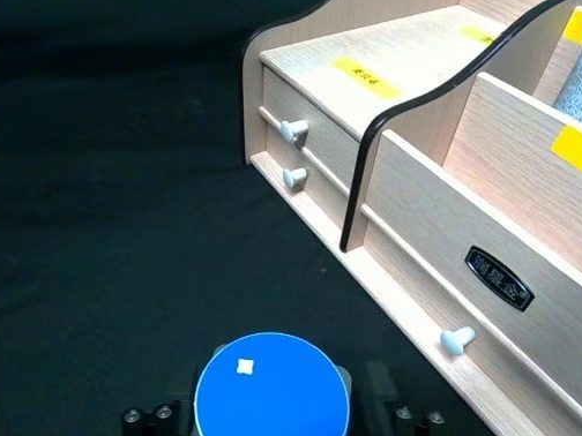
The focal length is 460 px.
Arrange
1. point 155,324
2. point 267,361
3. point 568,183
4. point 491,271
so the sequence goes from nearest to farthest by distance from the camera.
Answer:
point 267,361, point 491,271, point 568,183, point 155,324

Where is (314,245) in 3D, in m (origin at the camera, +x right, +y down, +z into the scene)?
(0.014, 0.017, 0.281)

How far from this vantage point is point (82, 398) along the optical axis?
0.205m

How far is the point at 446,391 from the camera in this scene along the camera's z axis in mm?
219

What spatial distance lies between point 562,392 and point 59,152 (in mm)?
341

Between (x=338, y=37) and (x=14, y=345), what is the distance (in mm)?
262

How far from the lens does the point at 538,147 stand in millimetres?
212

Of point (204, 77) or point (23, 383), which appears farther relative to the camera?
point (204, 77)

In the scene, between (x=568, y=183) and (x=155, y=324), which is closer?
(x=568, y=183)

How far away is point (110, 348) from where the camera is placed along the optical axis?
0.224 metres

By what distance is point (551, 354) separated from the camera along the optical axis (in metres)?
0.174

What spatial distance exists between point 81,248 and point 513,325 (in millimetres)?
234

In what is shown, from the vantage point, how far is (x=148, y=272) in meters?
0.260

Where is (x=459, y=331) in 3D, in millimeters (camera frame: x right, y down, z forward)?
(78, 53, 214)

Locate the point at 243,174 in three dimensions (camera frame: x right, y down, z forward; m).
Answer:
(-0.035, -0.031, 0.327)

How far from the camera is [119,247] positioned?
272mm

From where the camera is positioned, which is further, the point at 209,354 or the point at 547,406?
the point at 209,354

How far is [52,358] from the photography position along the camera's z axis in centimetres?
21.8

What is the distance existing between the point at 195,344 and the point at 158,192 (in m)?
0.123

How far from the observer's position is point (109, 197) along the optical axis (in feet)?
0.994

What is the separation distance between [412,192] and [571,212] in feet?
0.230

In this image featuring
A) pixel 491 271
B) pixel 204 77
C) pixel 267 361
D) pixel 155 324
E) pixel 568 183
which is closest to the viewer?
pixel 267 361

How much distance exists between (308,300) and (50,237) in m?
0.166
